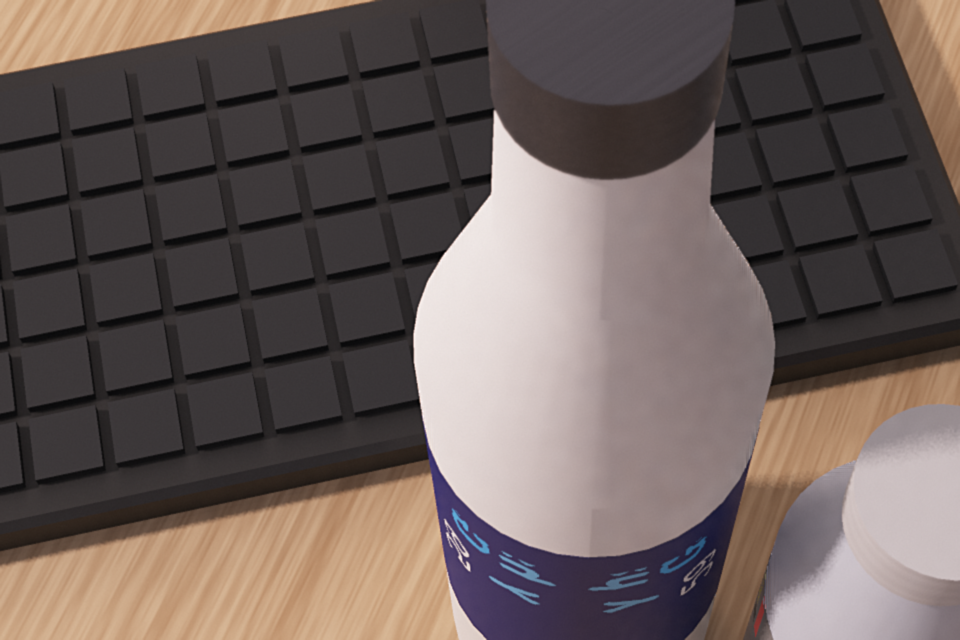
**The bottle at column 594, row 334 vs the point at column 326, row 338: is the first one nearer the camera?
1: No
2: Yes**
2

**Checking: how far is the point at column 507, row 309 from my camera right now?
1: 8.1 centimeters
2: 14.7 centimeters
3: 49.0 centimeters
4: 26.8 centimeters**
4

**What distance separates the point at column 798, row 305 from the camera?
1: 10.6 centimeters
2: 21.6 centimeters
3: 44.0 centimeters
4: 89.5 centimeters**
3

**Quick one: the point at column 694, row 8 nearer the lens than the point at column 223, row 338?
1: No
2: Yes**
2

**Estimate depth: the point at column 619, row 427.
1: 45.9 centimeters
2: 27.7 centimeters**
2

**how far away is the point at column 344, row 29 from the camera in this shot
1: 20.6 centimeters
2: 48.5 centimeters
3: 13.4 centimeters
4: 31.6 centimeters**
2

